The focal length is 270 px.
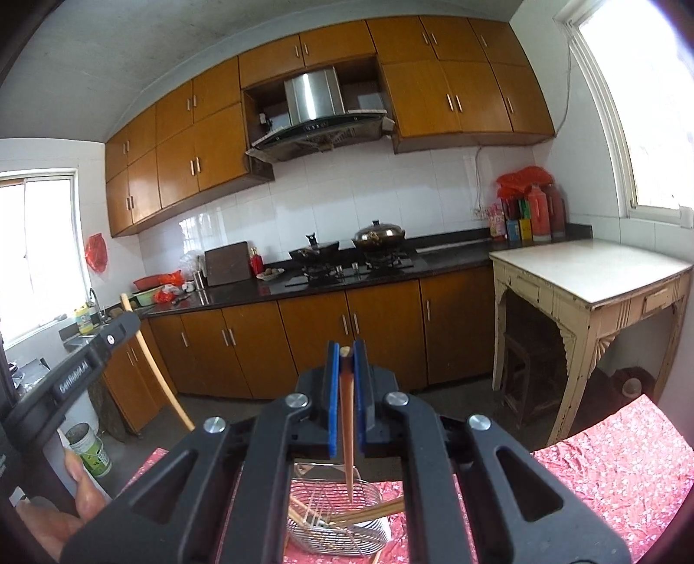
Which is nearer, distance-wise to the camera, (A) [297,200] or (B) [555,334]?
(B) [555,334]

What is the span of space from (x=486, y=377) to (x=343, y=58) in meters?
2.151

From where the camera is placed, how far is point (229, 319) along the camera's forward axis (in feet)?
4.774

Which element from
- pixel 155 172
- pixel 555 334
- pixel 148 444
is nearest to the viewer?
pixel 555 334

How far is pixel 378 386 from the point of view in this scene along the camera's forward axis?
8.9cm

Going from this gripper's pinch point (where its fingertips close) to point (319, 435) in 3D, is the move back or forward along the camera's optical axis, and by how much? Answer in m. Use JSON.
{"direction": "back", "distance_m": 0.062}

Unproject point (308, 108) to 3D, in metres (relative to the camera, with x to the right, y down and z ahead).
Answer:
(-0.227, -1.051, 1.346)

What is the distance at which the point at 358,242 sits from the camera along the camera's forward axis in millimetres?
1498

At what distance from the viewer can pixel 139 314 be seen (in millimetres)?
1600

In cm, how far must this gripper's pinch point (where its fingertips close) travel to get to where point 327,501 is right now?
39.5

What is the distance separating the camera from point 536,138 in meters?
1.248

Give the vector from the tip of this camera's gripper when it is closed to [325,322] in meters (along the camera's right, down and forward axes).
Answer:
(-0.108, 0.173, 1.259)

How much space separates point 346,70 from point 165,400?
269.0 centimetres

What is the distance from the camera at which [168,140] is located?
142.5 cm

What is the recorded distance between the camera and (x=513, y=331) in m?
1.057

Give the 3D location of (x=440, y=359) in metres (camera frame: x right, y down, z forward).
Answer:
(0.523, 0.422, 1.379)

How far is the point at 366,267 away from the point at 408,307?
34.5 cm

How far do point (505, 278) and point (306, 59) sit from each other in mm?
1686

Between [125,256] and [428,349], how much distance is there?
2.668 m

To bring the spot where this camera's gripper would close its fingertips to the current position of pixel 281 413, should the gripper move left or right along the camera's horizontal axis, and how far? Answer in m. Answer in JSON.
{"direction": "left", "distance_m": 0.020}

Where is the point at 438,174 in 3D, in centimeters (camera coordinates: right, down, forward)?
(63.9, -74.9, 165.2)

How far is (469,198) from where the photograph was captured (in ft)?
5.451

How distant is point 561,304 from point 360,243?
3.608ft

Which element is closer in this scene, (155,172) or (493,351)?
(493,351)

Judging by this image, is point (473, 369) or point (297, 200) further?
point (297, 200)

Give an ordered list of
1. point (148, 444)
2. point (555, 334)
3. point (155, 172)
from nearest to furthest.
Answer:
point (555, 334) → point (148, 444) → point (155, 172)

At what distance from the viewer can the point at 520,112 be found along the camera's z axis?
1.140 meters
